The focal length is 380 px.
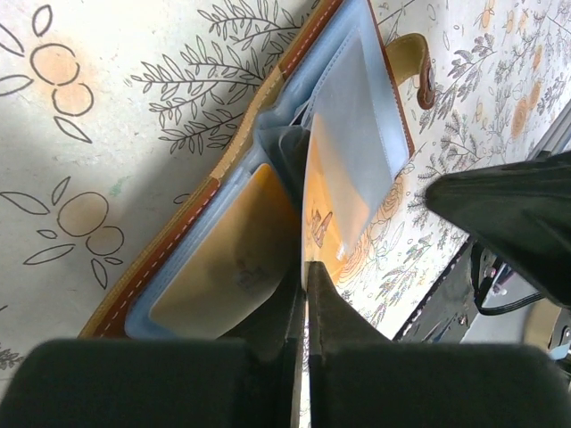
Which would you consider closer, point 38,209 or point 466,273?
point 38,209

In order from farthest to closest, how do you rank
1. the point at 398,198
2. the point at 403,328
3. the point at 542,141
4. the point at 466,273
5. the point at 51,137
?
the point at 542,141 → the point at 466,273 → the point at 403,328 → the point at 398,198 → the point at 51,137

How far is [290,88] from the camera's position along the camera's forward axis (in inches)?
4.85

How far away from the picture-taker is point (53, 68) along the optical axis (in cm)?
9.1

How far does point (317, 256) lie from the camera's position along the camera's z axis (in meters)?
0.150

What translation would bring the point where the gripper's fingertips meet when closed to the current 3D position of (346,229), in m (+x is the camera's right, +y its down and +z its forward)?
(0.019, -0.013, 0.025)

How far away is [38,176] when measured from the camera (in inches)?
3.74

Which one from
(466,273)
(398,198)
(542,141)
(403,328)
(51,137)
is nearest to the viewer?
(51,137)

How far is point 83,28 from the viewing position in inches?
3.66

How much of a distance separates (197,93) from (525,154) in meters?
0.391

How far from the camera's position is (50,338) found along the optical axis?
10.7cm

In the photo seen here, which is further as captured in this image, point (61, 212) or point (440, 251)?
point (440, 251)

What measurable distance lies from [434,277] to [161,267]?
243 mm

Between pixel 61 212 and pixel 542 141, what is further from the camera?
pixel 542 141

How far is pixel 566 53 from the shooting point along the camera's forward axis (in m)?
0.401

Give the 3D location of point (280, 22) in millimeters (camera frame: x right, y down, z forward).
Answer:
(-1, -65, 131)

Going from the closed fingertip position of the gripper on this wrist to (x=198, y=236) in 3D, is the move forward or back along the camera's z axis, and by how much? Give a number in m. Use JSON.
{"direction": "back", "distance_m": 0.036}

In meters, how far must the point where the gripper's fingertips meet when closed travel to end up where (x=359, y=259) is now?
0.067

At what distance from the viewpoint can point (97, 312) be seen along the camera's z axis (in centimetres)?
10.8

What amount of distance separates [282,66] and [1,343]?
10.8cm

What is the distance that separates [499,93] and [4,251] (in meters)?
0.322

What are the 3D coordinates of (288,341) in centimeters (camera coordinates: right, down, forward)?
(0.1, 2.4, 7.4)

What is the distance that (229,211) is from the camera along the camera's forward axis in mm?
118

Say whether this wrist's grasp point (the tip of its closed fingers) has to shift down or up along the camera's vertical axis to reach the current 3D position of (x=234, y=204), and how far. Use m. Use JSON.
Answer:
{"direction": "up", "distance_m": 0.023}

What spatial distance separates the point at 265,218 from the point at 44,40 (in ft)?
0.244

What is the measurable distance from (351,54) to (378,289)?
0.145m

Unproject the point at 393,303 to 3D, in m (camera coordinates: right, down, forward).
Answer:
(0.072, 0.060, 0.252)
